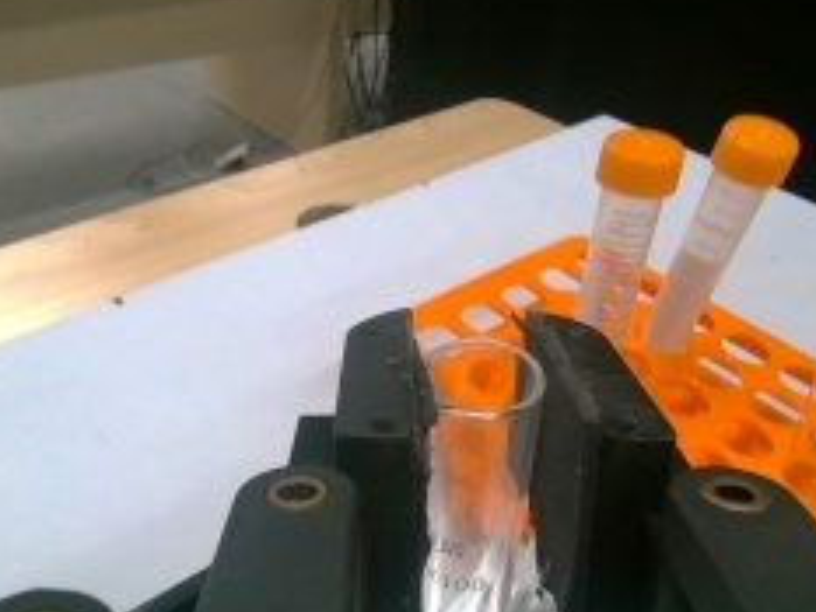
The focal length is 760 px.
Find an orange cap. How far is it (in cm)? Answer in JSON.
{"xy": [754, 148], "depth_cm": 20.8}
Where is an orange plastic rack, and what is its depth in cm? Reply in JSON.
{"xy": [730, 393], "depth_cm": 25.2}
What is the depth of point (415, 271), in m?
0.379
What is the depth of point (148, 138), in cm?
199.3
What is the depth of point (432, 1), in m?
1.319
